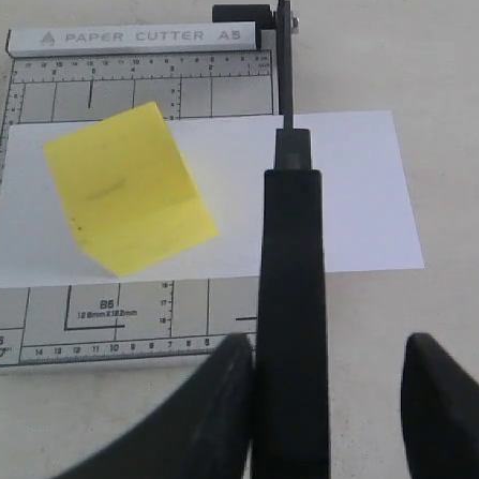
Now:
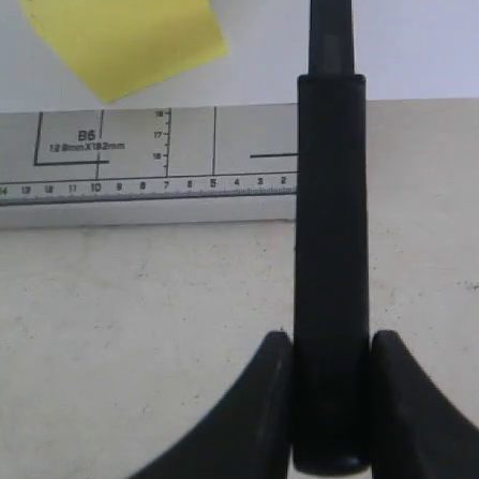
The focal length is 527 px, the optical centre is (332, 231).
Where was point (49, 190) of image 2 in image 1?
[77, 350]
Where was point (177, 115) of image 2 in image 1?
[178, 286]
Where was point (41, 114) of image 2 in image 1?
[70, 287]
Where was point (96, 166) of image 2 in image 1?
[115, 330]
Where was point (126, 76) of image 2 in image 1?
[141, 261]
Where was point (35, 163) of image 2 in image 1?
[66, 328]
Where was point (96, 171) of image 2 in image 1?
[115, 334]
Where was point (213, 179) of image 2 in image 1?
[207, 339]
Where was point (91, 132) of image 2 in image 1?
[110, 301]
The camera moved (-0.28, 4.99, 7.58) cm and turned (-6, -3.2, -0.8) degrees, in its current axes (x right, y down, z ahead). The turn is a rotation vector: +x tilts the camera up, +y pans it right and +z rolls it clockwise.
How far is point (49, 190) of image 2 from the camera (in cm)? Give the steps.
In image 1: (77, 350)
Lens distortion: small
Corrected for the turn = (77, 350) rotated by (6, 3.2, 0.8) degrees = (115, 288)
Parallax in y = 288 - 190 = 98 px
Pixels from centre = 288 - 231 = 57 px
Depth = (focal length * move down - pixels from centre * move ahead) / parallax = (527 * 4.99 - 57 * 7.58) / 98 = (2629.73 - 432.06) / 98 = 2197.67 / 98 = 22.4 cm
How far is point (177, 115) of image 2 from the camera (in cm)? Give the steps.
In image 1: (178, 286)
Lens distortion: small
Corrected for the turn = (178, 286) rotated by (6, 3.2, 0.8) degrees = (210, 228)
Parallax in y = 228 - 115 = 113 px
Pixels from centre = 228 - 231 = -3 px
Depth = (focal length * move down - pixels from centre * move ahead) / parallax = (527 * 4.99 - (-3) * 7.58) / 113 = (2629.73 - (-22.74)) / 113 = 2652.47 / 113 = 23.5 cm
